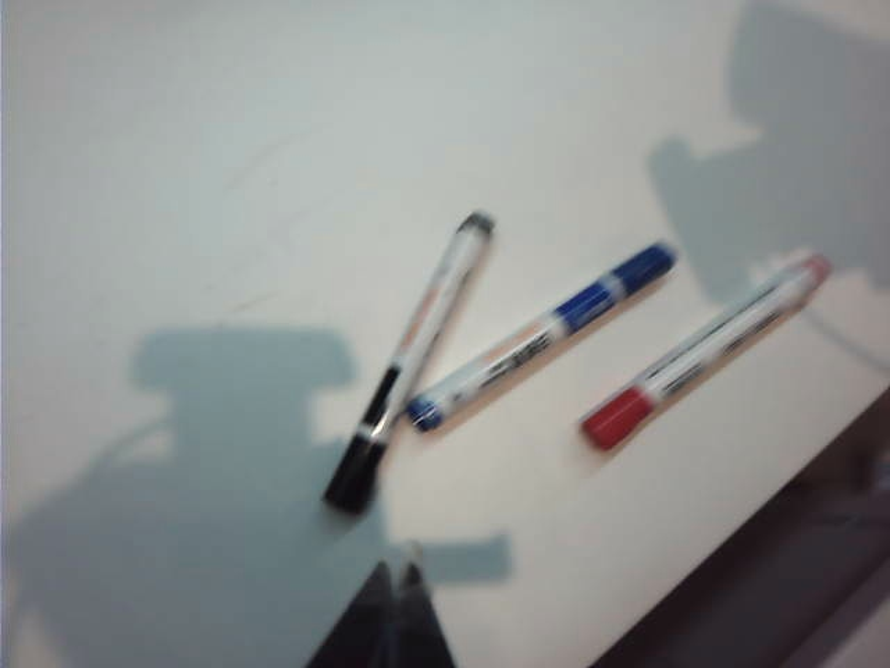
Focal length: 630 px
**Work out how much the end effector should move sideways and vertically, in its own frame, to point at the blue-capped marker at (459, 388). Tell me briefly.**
The gripper should go 0.3 in right and 2.8 in down.

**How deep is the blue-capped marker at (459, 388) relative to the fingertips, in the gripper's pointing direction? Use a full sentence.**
Along the gripper's pointing direction, the blue-capped marker at (459, 388) lies ahead of the fingertips by 6.3 in.

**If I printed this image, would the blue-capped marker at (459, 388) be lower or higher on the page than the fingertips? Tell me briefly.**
In the image, the blue-capped marker at (459, 388) appears higher than the fingertips.

